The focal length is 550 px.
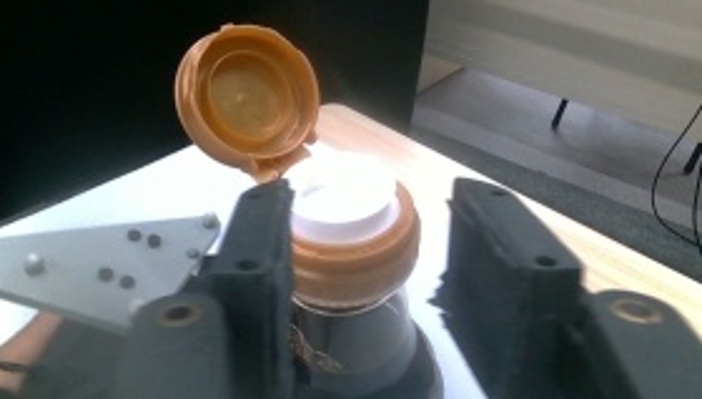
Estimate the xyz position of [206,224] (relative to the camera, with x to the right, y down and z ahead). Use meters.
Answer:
(-0.050, 0.009, 0.186)

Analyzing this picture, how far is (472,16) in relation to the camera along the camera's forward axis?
1621 mm

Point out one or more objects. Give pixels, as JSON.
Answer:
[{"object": "white spout", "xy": [344, 196]}]

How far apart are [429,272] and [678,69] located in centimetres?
121.0

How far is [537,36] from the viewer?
4.992 feet

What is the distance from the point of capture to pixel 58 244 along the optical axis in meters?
0.148

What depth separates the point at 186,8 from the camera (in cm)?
94.0

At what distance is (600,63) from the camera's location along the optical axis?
1.449 meters

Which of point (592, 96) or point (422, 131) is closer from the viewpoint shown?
point (592, 96)

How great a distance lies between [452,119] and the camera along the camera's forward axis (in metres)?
2.029

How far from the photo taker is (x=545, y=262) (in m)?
0.076

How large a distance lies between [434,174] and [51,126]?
0.652m

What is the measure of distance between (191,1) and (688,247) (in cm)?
137.8

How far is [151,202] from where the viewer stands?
51.1 centimetres

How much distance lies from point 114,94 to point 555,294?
96.8 centimetres

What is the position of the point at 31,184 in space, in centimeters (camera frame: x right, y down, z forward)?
(-53.7, -2.5, 88.5)

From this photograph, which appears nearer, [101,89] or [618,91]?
[101,89]

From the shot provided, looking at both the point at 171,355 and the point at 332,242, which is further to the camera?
the point at 332,242
